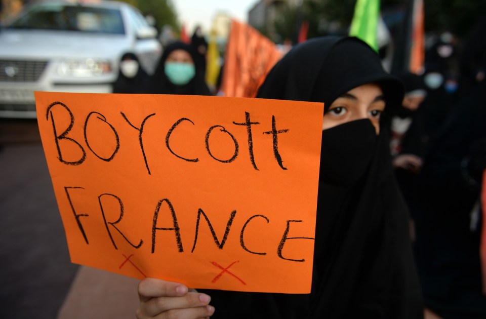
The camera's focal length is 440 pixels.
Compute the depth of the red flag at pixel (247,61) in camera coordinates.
2.76 m
